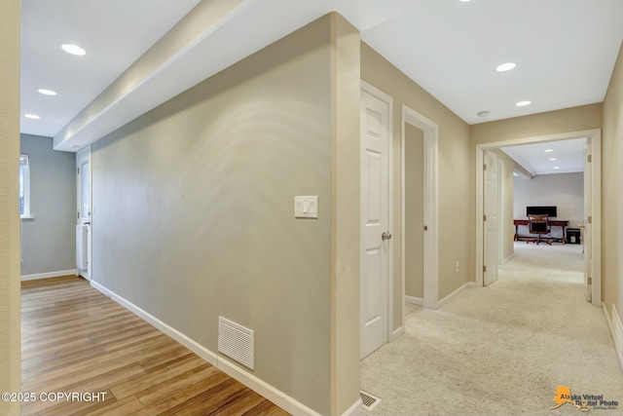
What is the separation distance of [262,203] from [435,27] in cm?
174

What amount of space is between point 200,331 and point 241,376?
62cm

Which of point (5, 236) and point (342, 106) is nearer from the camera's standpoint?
point (5, 236)

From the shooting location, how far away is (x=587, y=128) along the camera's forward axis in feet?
12.1

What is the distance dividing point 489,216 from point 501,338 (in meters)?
2.42

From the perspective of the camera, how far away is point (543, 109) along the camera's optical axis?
3.88 meters

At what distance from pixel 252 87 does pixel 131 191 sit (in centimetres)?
230

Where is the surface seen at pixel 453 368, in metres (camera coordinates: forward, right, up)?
(2.24, 1.03, -1.17)

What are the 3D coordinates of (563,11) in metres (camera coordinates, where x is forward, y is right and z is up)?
(2.00, 1.63, 1.27)

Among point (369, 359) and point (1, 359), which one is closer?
point (1, 359)

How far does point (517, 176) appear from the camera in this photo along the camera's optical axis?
11398mm

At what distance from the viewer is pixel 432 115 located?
3.42 m

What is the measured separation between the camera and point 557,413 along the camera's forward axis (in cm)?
177

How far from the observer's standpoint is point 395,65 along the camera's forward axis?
2740 mm

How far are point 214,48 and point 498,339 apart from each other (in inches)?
128

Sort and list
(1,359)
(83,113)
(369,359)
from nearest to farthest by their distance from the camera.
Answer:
1. (1,359)
2. (369,359)
3. (83,113)

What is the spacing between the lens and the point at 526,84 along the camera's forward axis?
3111 mm

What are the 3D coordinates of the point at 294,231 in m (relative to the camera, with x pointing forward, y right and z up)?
(1.81, -0.10, -0.14)

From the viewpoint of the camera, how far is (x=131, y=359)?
2.45 meters

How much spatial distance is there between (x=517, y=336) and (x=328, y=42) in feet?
9.67

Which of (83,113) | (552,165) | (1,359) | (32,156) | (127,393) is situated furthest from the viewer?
(552,165)

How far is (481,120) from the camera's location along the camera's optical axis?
4.30 meters
